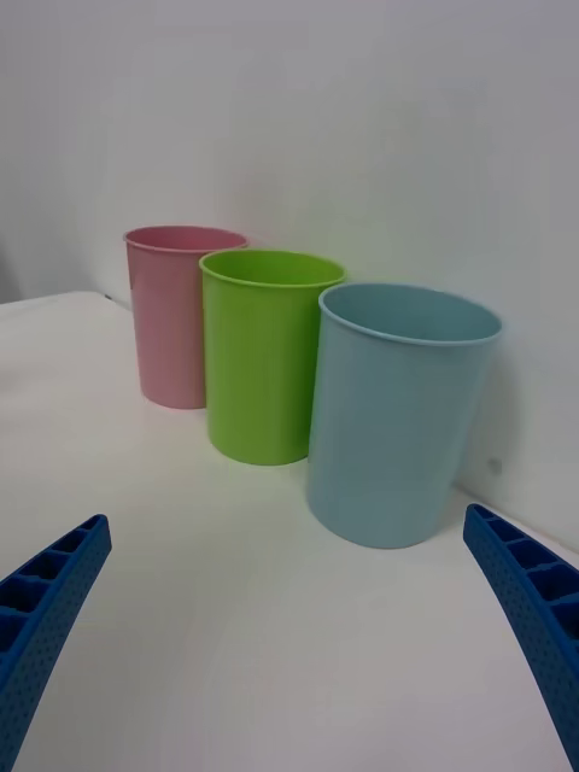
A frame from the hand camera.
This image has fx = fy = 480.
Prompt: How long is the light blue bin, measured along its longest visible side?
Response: 0.263 m

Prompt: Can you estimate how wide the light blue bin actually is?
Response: 0.145 m

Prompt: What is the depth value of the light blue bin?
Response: 0.382 m

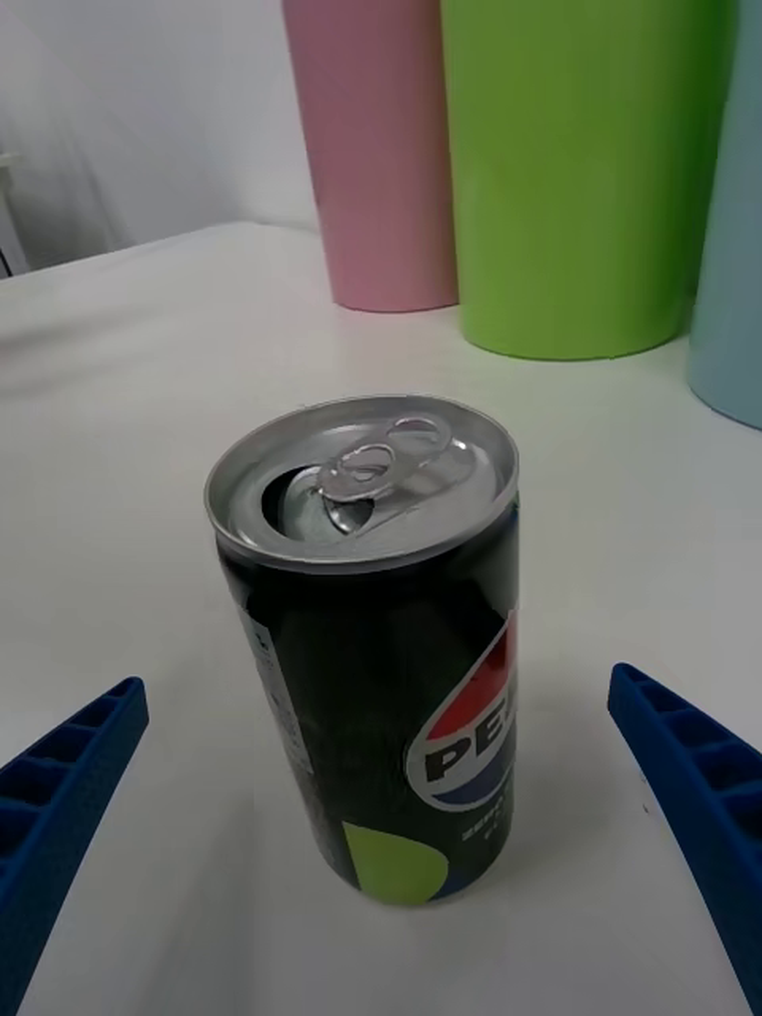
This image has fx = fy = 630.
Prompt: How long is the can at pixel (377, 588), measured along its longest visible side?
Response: 0.111 m

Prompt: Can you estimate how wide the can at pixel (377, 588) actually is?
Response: 0.048 m

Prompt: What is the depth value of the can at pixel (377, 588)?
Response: 0.090 m

